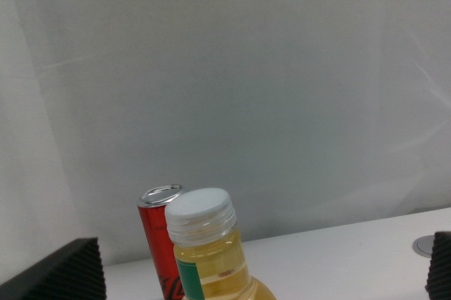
**What do the fingertips have to move, sideways, up/down and forward/back, to reach the bottle at (223, 292)?
1. left 2.2 centimetres, down 7.3 centimetres and forward 7.9 centimetres
2. left 2.2 centimetres, up 7.3 centimetres and forward 7.9 centimetres
3. right 2.2 centimetres, down 7.3 centimetres and forward 7.9 centimetres
4. right 2.2 centimetres, up 7.3 centimetres and forward 7.9 centimetres**
1.

**Tool tip moves 70 centimetres along its heading. Still short of the red can afterwards?
1. Yes
2. No**
2.

**Left/right offset of the red can with respect to the end effector?
1. left 11.0 centimetres
2. right 11.0 centimetres**
1.

